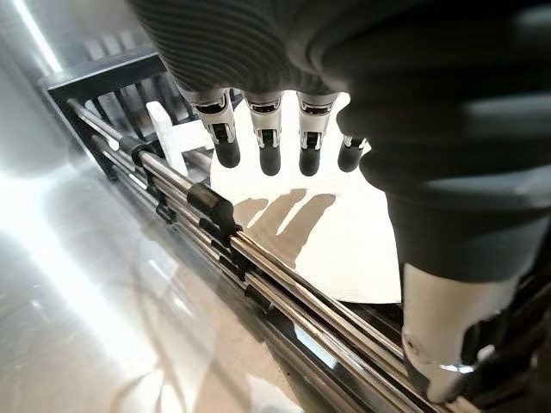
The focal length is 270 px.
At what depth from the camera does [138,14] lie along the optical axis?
0.228 feet

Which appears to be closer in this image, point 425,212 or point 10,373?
point 425,212

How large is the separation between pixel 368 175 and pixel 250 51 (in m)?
0.047

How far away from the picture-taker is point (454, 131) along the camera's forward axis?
0.048 m

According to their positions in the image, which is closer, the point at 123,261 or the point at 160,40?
the point at 160,40

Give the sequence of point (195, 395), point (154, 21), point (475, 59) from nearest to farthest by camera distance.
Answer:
point (475, 59) < point (154, 21) < point (195, 395)

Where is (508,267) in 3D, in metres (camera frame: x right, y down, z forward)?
(0.048, 0.010, 0.058)

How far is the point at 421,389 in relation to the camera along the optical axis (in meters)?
0.091

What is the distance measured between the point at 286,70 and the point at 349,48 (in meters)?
0.033

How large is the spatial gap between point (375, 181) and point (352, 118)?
0.052 ft

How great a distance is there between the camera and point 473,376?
8.2 cm

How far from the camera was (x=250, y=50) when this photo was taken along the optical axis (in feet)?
0.241

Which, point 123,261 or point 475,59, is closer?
point 475,59

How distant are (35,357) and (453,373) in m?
0.269

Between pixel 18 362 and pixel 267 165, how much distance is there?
9.23 inches

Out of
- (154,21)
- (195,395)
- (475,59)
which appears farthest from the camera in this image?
(195,395)

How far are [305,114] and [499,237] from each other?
0.377 feet

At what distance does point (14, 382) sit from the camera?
0.189 metres

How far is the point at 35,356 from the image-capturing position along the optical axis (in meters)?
0.200

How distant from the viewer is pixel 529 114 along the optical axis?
1.69 inches

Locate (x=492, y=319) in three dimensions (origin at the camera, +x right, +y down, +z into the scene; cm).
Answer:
(5.2, 2.4, 6.6)

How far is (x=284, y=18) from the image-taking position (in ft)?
0.191

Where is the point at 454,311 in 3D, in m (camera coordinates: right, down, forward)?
(0.042, 0.022, 0.066)
